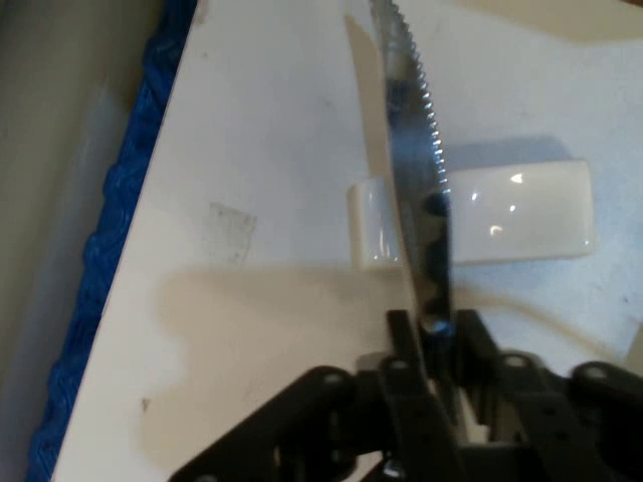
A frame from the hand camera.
Input: what is distance of the serrated knife at pixel (412, 151) to the camera
Output: 0.158 m.
Input: Looking at this photo, what's the depth of the point at (308, 340)?
Output: 0.218 m.
Input: How much distance separates the camera from the point at (124, 347)?
Output: 0.229 m.
Input: which is deeper the point at (244, 262) or the point at (465, 311)
Output: The point at (244, 262).
